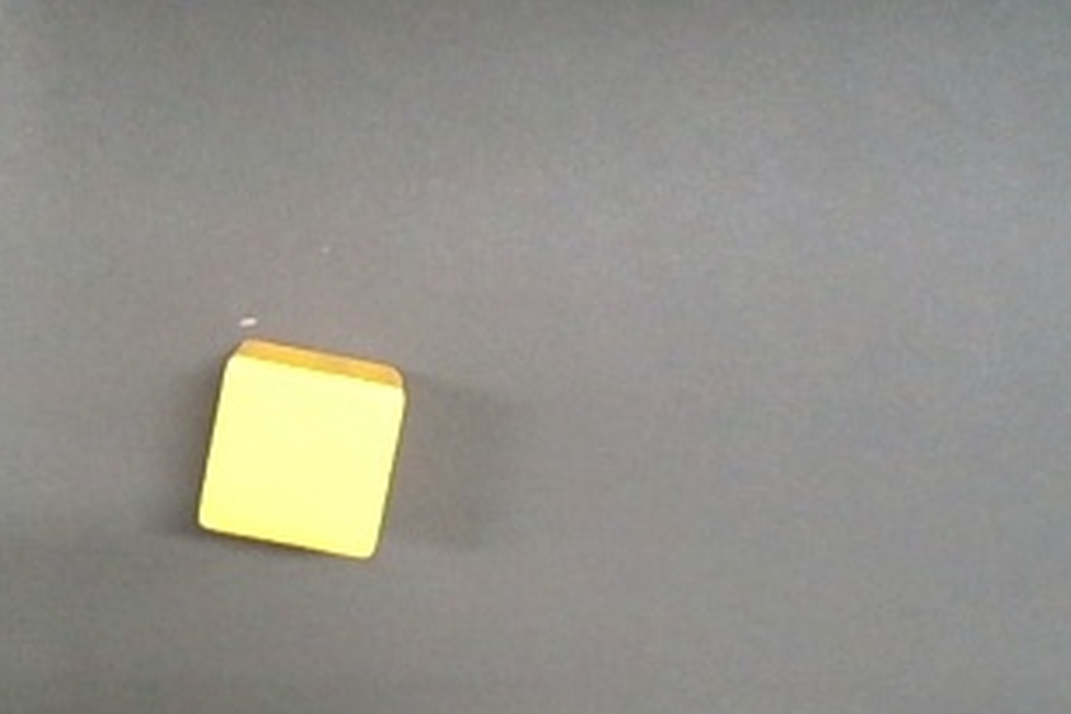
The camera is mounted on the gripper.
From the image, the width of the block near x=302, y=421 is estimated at 1.9 in.
